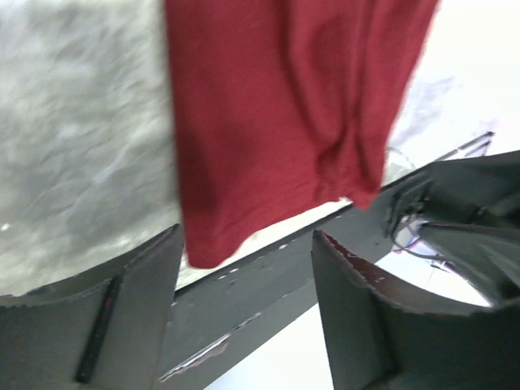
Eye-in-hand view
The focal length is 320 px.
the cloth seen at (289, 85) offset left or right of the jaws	2 centimetres to the right
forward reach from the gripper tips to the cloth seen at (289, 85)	9 centimetres
